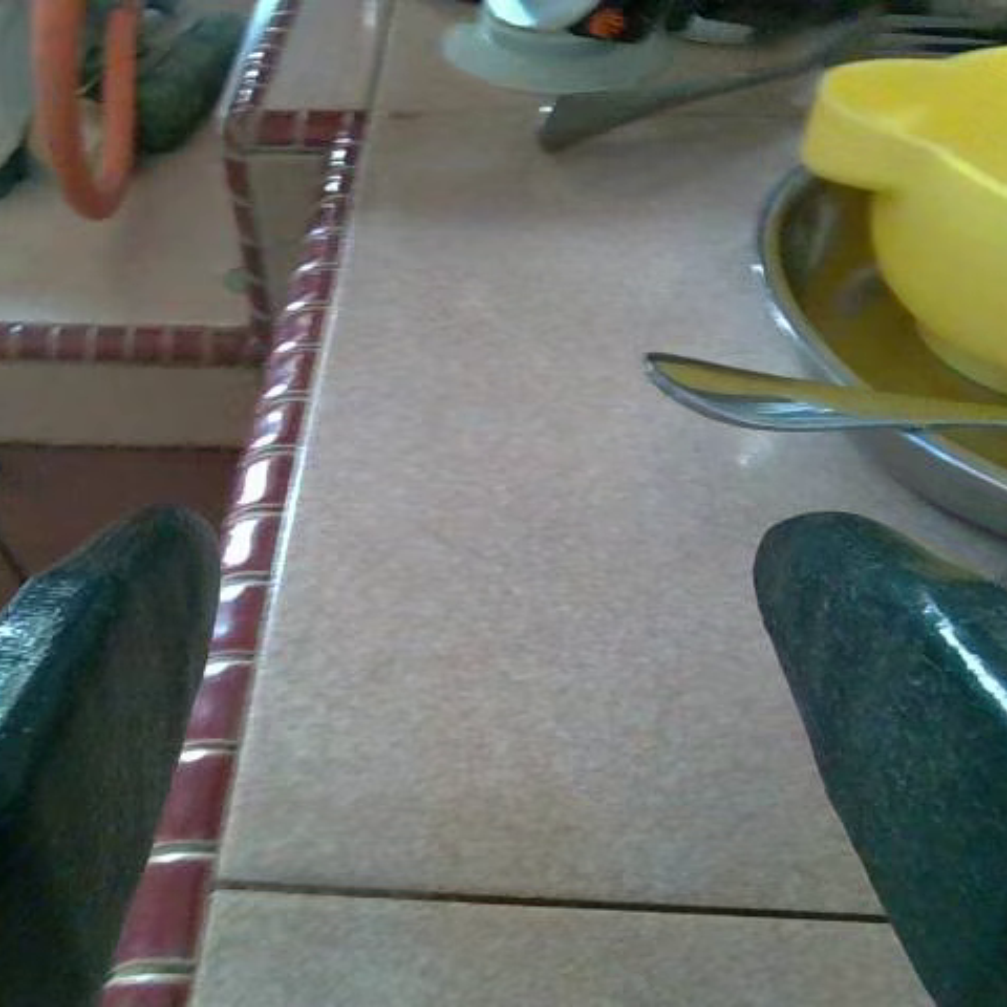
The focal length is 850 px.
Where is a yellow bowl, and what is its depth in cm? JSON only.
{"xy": [1005, 152], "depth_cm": 21.9}
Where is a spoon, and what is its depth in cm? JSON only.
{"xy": [737, 397], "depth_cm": 15.9}
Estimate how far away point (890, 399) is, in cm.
17.3
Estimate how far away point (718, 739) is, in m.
0.162
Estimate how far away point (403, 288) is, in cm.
25.9
